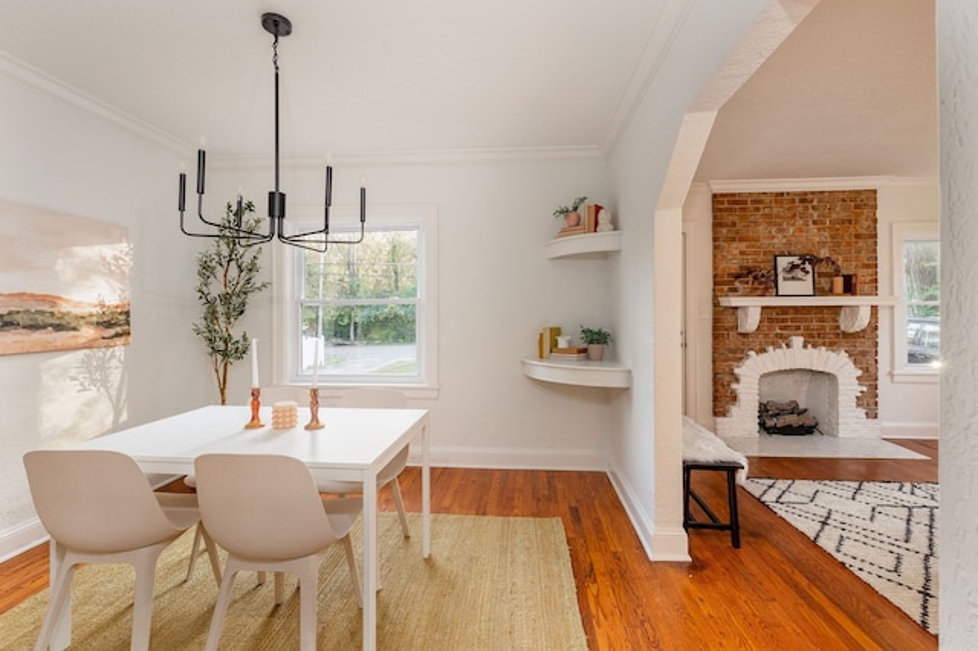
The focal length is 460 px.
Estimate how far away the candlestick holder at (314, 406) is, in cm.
201.7
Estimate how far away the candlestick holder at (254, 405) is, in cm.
205.7
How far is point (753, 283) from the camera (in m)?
4.42
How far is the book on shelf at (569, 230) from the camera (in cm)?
333.6
